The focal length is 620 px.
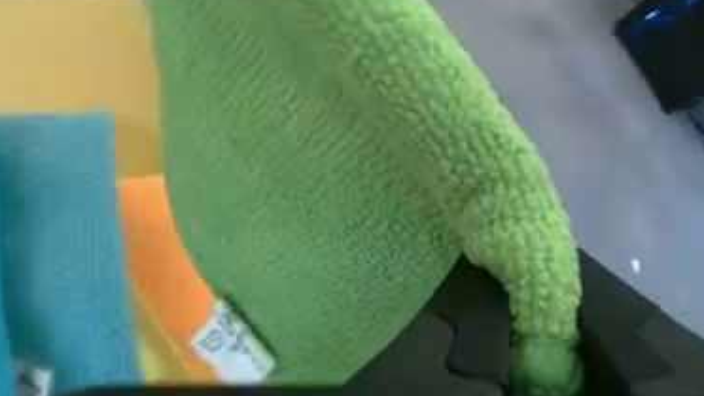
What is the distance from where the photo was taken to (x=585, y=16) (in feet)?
8.390

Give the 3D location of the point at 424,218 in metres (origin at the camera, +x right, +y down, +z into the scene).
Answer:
(0.012, 0.003, 0.101)

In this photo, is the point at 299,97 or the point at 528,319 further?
the point at 299,97

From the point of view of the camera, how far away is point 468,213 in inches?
3.45

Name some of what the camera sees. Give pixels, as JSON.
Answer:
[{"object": "orange towel", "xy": [159, 264]}]

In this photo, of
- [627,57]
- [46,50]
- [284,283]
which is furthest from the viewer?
[627,57]

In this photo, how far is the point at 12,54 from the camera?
0.244 metres

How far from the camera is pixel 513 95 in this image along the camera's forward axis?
6.622ft

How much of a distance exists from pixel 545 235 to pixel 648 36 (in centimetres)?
291.4

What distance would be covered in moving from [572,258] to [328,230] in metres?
0.051

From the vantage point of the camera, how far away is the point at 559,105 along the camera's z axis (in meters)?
2.141

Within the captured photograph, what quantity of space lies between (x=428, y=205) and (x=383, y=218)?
11 mm

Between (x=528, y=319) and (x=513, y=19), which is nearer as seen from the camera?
(x=528, y=319)

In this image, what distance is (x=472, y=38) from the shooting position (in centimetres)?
203.3

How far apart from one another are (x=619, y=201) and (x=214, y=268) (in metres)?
2.162

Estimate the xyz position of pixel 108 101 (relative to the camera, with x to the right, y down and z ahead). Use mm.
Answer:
(-95, -39, 261)

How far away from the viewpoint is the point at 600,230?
1940 millimetres

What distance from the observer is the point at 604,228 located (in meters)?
1.957
